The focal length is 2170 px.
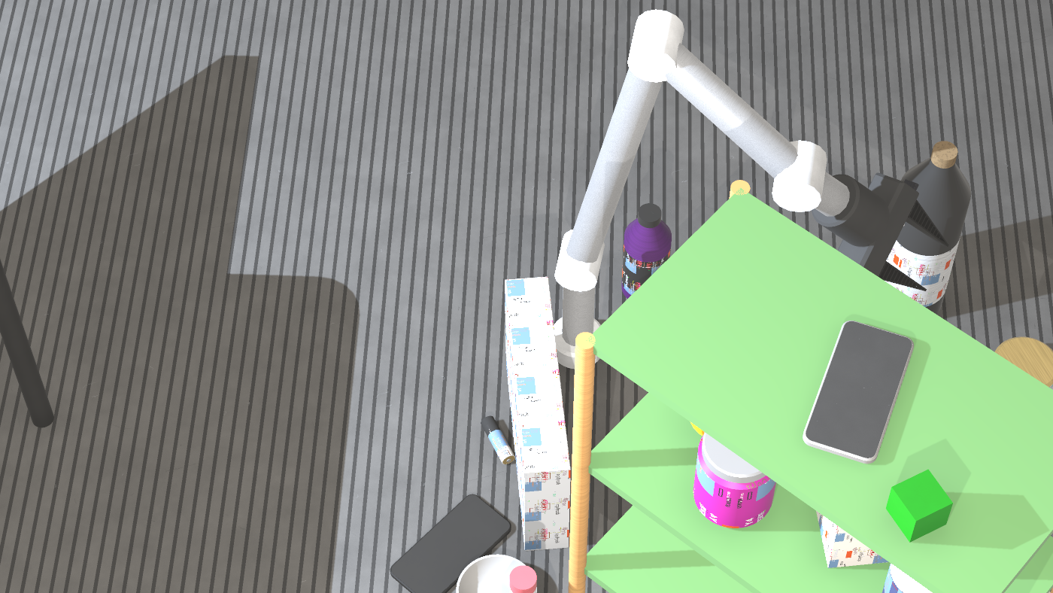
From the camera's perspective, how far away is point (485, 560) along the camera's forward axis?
8.625ft

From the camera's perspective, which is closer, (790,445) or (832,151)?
(790,445)

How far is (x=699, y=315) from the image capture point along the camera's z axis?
6.709 feet

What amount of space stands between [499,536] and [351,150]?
0.649m

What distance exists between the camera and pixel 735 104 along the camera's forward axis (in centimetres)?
231.6

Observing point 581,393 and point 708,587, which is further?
point 708,587

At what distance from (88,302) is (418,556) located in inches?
23.28

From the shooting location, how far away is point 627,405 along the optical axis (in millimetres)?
2783

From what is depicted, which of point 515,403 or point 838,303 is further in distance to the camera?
point 515,403

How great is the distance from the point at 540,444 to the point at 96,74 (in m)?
0.985

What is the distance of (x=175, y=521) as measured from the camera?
2.688 m

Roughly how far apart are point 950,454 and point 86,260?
4.528 ft

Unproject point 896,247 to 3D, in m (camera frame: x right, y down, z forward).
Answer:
(0.469, -0.061, 2.748)

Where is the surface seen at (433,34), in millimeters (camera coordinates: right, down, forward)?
(-135, -379, 3146)

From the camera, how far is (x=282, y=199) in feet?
9.759

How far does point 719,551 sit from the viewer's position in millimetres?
2150

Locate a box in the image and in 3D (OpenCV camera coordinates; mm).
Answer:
(537, 414), at (13, 138, 2552)

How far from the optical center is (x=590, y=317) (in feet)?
9.032

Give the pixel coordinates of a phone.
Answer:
(858, 392)
